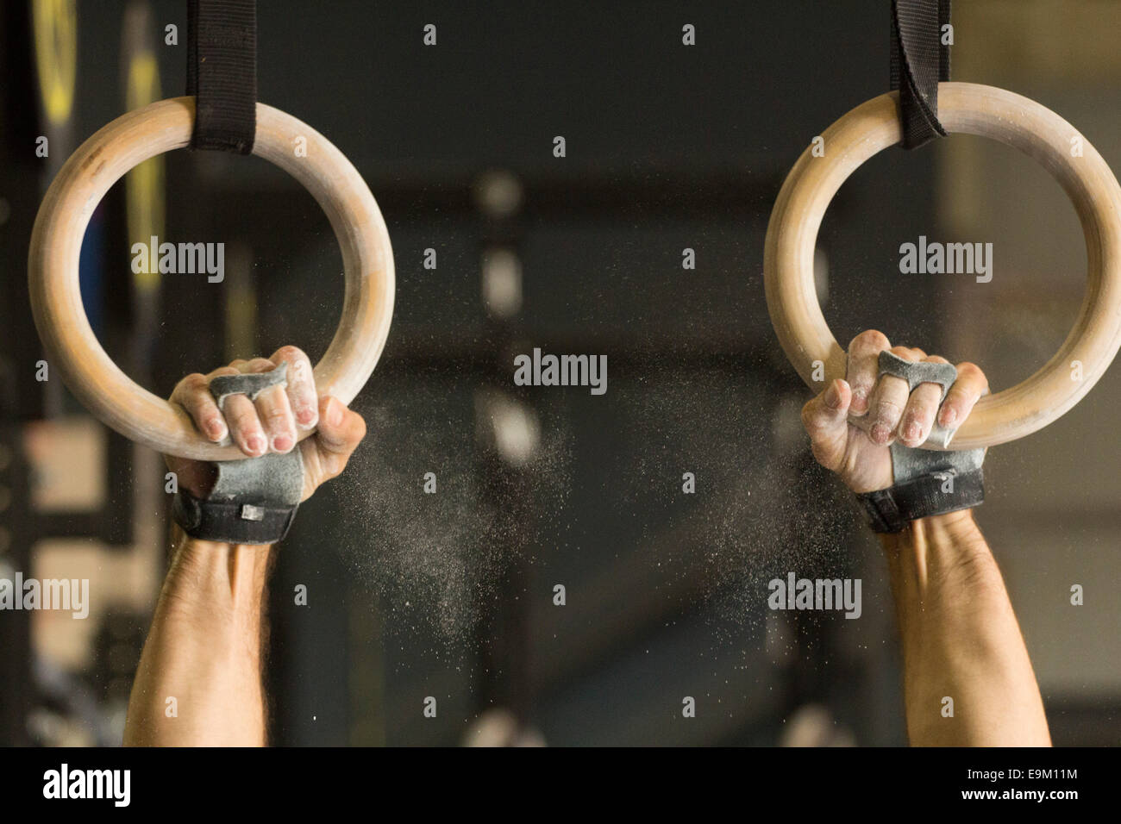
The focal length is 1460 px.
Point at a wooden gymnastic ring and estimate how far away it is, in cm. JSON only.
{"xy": [139, 148], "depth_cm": 93.3}
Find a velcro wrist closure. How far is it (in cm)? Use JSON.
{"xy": [922, 499], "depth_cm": 99.0}
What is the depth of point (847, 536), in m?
1.003
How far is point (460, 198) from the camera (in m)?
1.008
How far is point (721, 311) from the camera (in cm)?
100.8
